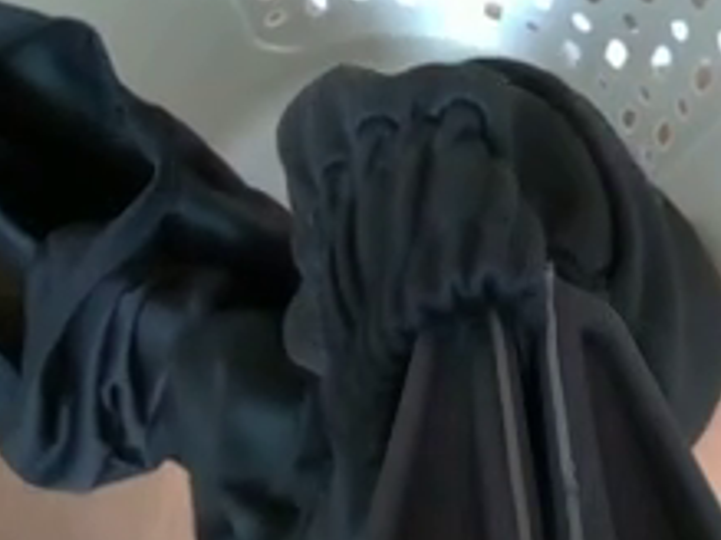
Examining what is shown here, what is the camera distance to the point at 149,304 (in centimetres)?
39.5

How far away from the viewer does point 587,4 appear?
0.696 meters

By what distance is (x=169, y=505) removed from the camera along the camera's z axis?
2.315 feet

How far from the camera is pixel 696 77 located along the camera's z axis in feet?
2.046

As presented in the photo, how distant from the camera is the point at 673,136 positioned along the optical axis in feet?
2.126

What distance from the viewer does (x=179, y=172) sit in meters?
0.419

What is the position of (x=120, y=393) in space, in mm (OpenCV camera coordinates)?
(-91, 47, 411)

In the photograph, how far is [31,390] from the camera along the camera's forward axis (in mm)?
412

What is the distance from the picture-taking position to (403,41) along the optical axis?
0.786 m

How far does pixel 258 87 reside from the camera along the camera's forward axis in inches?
30.54
